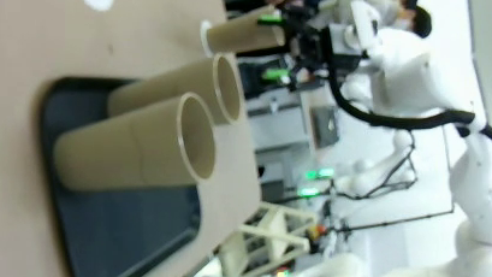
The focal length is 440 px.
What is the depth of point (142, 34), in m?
0.683
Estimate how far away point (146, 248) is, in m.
0.598
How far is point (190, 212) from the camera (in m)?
0.738
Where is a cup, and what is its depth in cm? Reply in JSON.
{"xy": [160, 143], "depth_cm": 38.8}
